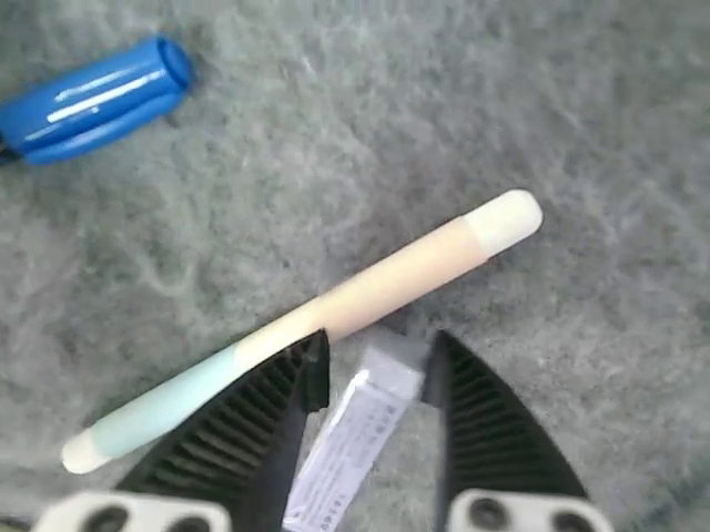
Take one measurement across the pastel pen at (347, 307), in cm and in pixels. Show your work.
Real span ≈ 14.5 cm
Opposite edges: (64, 465), (537, 202)
Span in the image = √((537 - 64)² + (465 - 202)²) = 541 px
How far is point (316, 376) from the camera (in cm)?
12.2
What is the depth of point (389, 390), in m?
0.122
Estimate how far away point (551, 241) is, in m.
0.119
